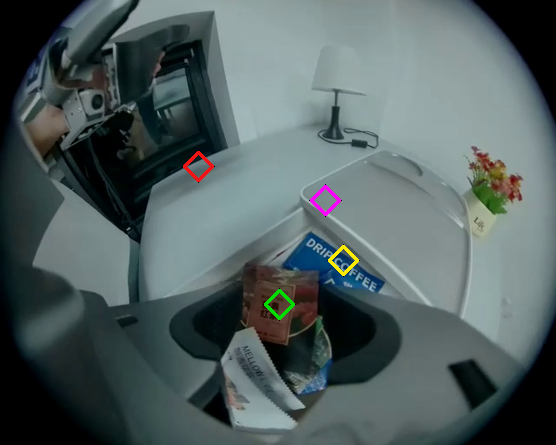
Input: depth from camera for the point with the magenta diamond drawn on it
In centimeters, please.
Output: 12.6 centimetres
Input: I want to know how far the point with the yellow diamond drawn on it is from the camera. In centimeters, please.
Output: 12.6 centimetres
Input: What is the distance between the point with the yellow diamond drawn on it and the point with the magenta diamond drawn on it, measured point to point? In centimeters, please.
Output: 6.6 centimetres
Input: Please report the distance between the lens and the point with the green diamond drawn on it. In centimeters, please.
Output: 10.3 centimetres
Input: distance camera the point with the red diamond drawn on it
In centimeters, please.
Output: 43.9 centimetres
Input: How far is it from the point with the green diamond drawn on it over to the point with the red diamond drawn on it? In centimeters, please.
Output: 54.0 centimetres
